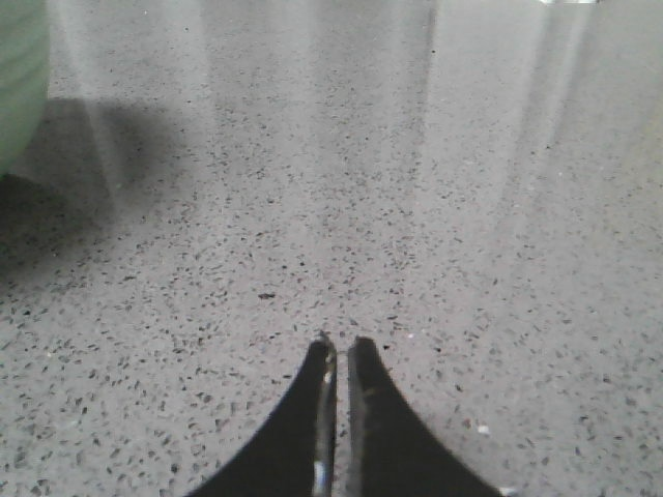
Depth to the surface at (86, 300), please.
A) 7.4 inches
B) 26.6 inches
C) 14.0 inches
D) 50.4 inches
A
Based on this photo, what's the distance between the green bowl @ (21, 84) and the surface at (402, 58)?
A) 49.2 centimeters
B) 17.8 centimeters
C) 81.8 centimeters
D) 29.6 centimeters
D
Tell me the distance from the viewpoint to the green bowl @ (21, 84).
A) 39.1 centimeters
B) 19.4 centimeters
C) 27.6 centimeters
B
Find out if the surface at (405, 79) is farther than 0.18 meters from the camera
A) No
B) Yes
B
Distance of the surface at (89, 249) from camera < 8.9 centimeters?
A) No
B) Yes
A
